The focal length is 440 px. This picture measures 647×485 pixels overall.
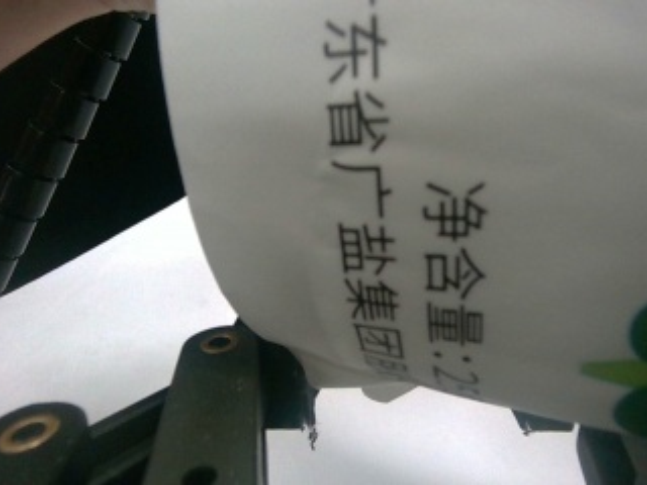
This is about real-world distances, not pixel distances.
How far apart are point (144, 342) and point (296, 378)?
22.9cm

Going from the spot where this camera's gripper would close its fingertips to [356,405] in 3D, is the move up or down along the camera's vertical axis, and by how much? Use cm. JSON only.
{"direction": "down", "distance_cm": 7.0}

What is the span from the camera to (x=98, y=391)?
0.253 m

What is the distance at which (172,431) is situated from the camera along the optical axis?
0.197ft

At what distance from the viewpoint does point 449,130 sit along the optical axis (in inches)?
1.81

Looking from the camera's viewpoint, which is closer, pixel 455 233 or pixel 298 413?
pixel 455 233

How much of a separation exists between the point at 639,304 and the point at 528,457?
0.500 feet

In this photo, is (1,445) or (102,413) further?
(102,413)

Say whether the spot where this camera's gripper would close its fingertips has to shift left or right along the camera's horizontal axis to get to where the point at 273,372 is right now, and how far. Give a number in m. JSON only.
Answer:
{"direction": "left", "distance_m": 0.028}

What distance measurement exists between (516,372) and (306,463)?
15.6 cm

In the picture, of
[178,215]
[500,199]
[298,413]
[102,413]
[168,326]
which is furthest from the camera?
[178,215]

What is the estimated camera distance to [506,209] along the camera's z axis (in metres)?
0.046

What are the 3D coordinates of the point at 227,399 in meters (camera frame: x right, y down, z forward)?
(-0.014, 0.023, 0.066)

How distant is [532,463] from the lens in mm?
165

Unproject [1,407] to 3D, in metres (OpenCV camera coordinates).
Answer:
(-0.177, 0.091, 0.259)

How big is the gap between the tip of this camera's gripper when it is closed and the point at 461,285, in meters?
0.059

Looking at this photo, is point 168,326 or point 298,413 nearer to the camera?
point 298,413

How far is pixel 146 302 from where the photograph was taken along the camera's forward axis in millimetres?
315

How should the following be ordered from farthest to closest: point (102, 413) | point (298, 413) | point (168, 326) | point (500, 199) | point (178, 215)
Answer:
point (178, 215) > point (168, 326) > point (102, 413) > point (298, 413) > point (500, 199)

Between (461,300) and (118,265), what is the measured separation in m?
0.361

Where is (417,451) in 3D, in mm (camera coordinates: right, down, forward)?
(40, 88, 181)

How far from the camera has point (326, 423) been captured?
0.662ft

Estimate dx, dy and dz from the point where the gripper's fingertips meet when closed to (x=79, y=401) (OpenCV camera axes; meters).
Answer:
(-0.150, 0.080, 0.138)

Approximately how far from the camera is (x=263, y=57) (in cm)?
5.2

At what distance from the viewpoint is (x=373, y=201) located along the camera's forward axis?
52 mm

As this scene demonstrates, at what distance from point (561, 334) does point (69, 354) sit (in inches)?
11.99

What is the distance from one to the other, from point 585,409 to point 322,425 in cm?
16.3
